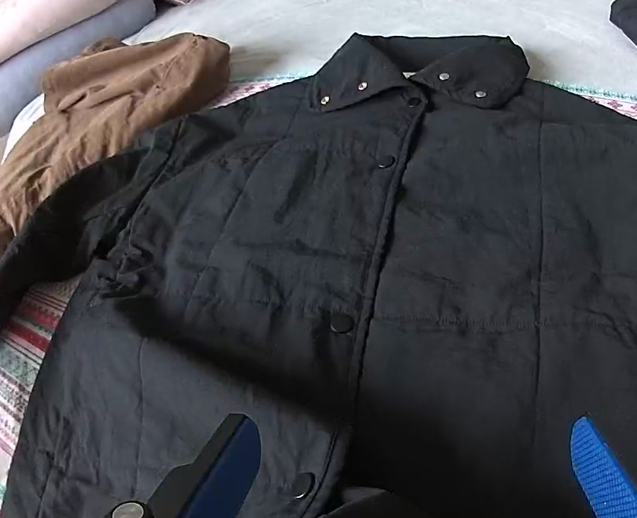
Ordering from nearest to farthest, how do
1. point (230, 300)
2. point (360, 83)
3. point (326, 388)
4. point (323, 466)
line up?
1. point (323, 466)
2. point (326, 388)
3. point (230, 300)
4. point (360, 83)

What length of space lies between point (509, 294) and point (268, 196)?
0.22m

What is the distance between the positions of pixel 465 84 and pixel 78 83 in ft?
2.03

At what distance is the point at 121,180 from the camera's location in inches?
18.36

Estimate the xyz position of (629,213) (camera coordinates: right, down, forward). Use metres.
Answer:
(0.216, -0.036, 0.268)

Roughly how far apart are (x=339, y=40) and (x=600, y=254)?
1.731 ft

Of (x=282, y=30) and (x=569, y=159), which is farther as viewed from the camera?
(x=282, y=30)

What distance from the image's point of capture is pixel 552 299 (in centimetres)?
26.5

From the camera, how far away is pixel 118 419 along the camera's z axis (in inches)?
11.56

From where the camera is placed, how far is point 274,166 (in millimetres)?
424

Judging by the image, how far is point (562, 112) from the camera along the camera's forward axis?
14.33 inches

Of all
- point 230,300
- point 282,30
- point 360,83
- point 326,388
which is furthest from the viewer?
point 282,30

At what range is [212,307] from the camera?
1.128 feet

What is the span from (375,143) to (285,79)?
0.842 feet

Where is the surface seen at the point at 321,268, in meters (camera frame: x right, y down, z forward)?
(0.002, 0.007, 0.335)

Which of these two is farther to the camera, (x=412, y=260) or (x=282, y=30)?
(x=282, y=30)

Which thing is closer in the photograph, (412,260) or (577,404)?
(577,404)

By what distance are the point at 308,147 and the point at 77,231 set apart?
0.26 meters

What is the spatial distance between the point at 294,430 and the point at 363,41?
45.0cm

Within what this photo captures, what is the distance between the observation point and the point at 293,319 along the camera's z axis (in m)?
0.32

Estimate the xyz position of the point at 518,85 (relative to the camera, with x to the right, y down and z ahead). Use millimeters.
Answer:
(195, -182, 411)

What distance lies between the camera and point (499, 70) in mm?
424

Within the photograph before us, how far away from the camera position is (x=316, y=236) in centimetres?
35.5
